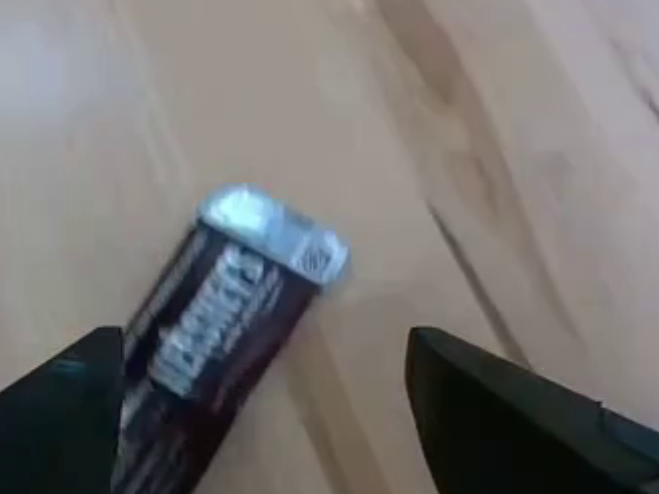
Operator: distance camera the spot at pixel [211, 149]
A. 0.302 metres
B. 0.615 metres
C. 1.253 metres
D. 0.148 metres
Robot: D. 0.148 metres
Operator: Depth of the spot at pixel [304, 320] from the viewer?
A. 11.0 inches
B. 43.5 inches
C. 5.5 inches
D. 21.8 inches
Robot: C. 5.5 inches
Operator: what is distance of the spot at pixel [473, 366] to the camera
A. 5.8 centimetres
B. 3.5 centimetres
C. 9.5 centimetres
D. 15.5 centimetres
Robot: C. 9.5 centimetres
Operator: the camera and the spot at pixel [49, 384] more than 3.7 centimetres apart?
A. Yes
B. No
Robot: A. Yes
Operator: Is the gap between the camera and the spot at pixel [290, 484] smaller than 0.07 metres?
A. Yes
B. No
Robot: B. No
